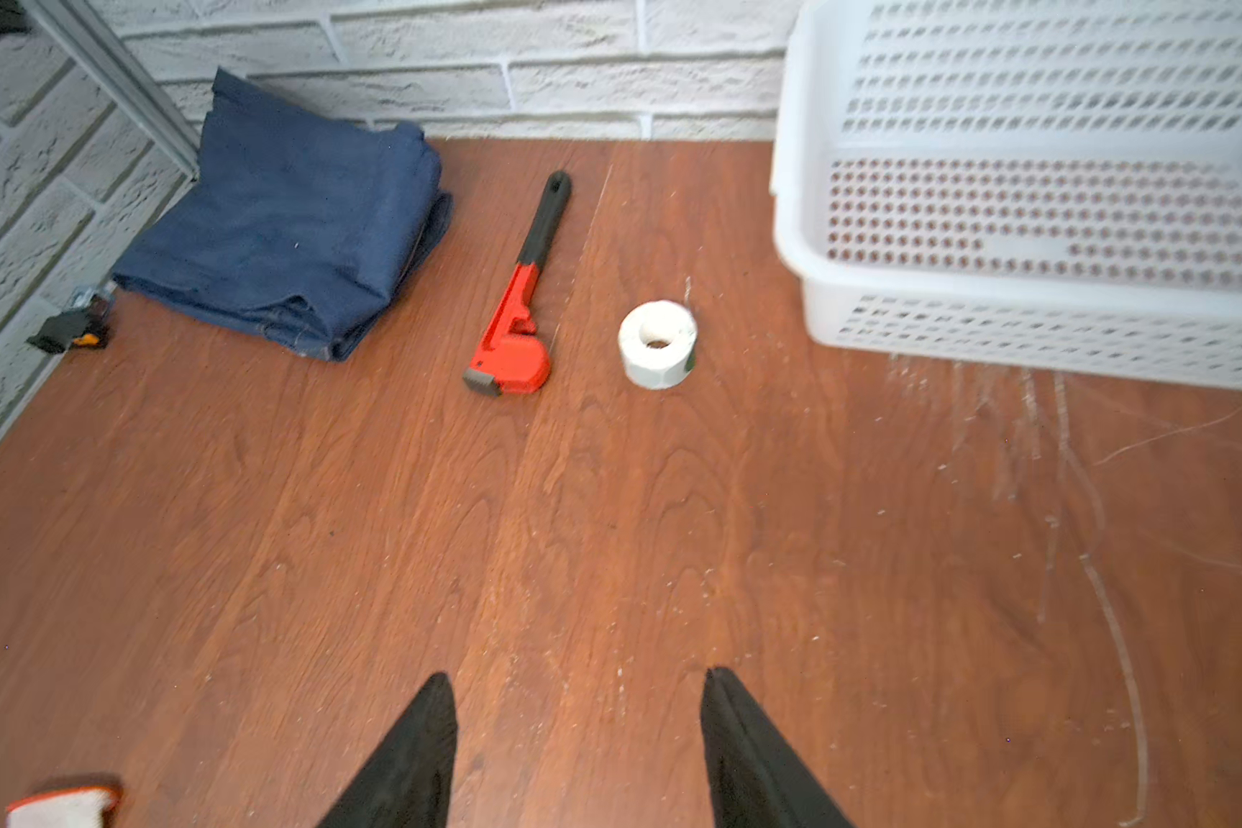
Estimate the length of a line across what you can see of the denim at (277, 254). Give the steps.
True span ≈ 22.4 cm
Opposite edges: (245, 332), (333, 120)
Span in the image = sqrt((333 - 245)^2 + (332 - 120)^2) = 230 px
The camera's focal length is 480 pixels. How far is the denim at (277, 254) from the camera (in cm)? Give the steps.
Distance from the camera = focal length * true span / span in the image = 480 * 22.4 / 230 = 46.7 cm
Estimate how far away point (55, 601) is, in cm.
37.1
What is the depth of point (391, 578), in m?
0.33
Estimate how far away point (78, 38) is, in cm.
52.3
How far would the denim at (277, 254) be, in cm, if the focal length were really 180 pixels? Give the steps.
Distance from the camera = focal length * true span / span in the image = 180 * 22.4 / 230 = 17.5 cm
